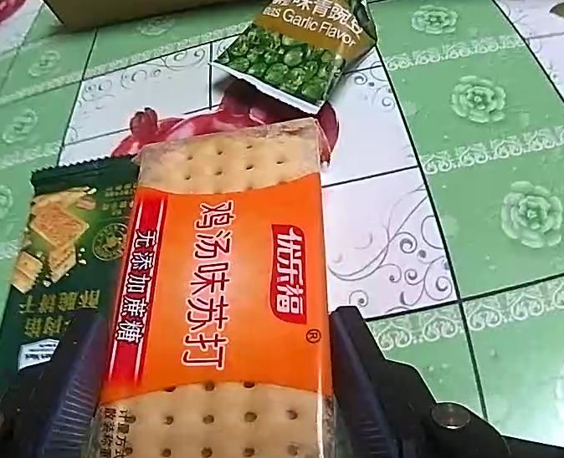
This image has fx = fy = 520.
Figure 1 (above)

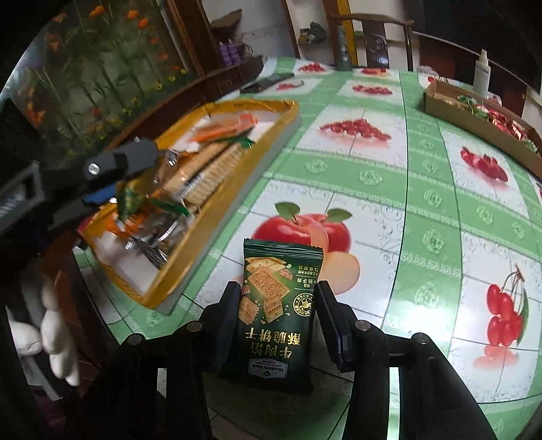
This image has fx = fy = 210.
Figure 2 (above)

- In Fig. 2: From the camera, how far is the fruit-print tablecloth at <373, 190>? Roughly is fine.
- Approximately 7 in.
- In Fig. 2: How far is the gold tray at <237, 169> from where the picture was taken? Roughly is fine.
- Roughly 7 in from the viewpoint.
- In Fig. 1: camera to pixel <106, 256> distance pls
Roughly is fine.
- Around 6 in.
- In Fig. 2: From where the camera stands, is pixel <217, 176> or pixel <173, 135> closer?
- Pixel <217, 176> is closest.
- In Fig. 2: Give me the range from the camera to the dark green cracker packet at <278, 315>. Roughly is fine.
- Its depth is about 4 in.
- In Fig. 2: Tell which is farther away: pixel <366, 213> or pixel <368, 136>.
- Pixel <368, 136>, I'd say.
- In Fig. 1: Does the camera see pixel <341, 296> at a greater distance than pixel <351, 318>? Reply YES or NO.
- YES
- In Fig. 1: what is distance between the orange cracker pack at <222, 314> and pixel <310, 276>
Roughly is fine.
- They're about 1 in apart.
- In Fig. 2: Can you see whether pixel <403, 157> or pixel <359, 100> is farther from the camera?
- Pixel <359, 100> is more distant.
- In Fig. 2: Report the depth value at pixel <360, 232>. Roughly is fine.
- Somewhere near 6 in.
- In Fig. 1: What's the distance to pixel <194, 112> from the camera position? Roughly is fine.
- Looks like 8 in.
